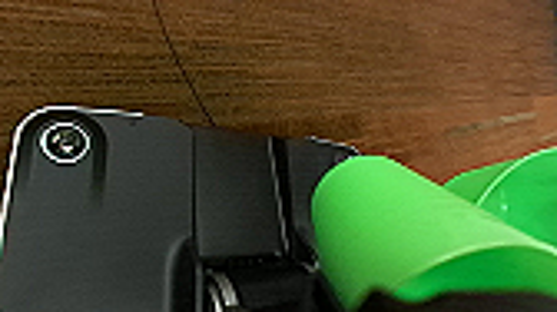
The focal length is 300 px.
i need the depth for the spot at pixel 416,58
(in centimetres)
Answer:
127.0 cm
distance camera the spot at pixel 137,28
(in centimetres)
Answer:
76.9 cm
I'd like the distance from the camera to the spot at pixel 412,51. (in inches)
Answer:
49.7 in
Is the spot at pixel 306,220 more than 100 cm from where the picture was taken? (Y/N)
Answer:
N
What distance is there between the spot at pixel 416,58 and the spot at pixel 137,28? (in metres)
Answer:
1.070 m
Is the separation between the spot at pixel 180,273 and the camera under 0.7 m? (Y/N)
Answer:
Y
